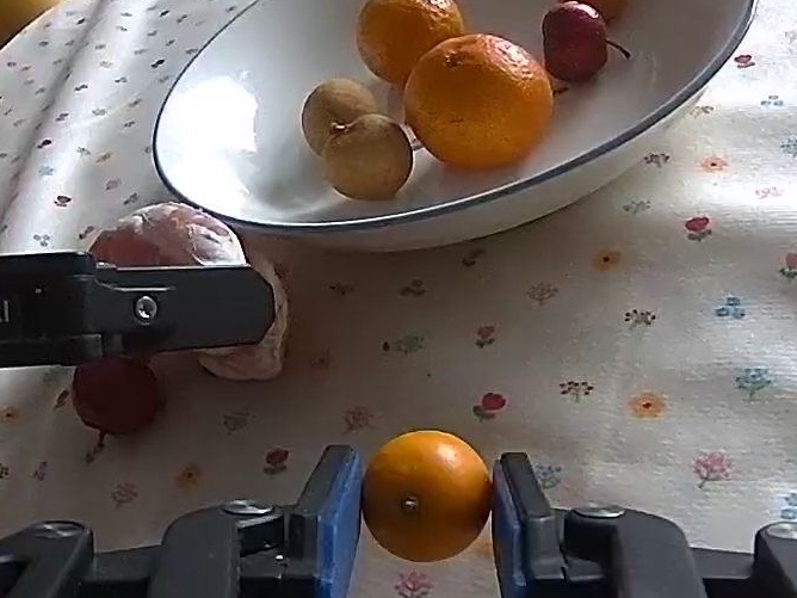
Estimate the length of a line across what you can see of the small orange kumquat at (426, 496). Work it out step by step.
Actual size ≈ 2.0 cm
Opposite edges: (426, 430), (426, 562)
Size in the image = 562 − 430 = 132 px
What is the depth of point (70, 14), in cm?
57.2
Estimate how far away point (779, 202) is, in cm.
22.7
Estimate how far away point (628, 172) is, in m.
0.259
